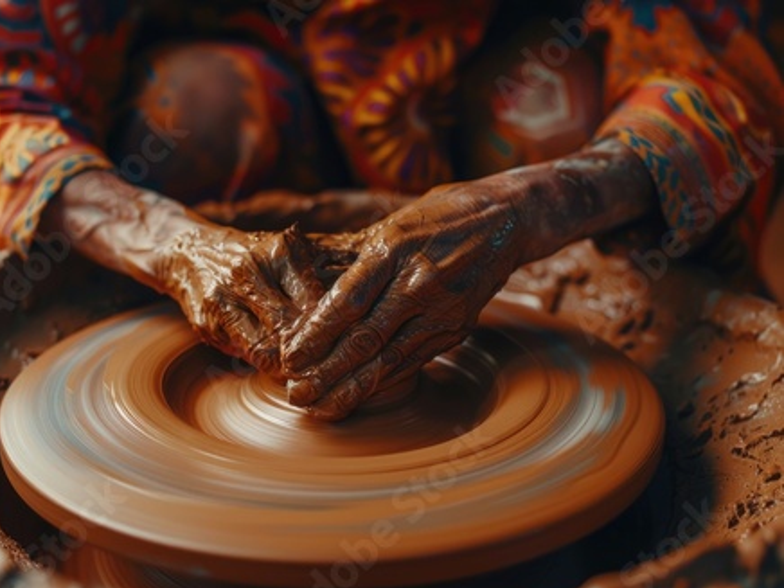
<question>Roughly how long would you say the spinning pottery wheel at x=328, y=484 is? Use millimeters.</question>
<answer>It comes to about 390 mm.</answer>
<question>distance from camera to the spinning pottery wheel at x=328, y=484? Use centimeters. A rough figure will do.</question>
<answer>Depth: 88 cm.</answer>
